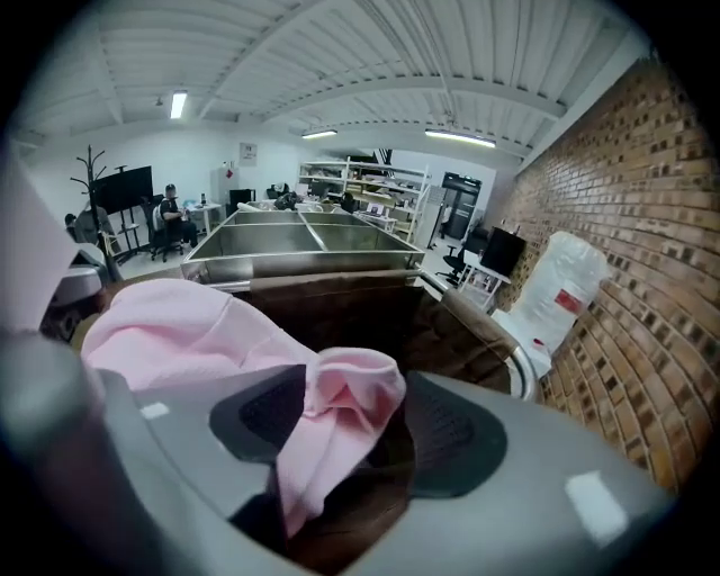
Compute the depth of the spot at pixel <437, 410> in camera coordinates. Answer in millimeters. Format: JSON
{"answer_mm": 63}
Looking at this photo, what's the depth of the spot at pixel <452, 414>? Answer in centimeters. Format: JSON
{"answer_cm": 5.6}
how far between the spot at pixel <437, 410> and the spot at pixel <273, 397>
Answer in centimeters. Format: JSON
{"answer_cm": 7.2}
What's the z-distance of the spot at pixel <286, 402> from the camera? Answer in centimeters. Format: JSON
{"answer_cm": 6.3}
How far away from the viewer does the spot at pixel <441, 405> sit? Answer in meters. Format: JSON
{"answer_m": 0.062}
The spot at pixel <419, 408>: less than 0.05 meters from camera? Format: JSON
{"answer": false}
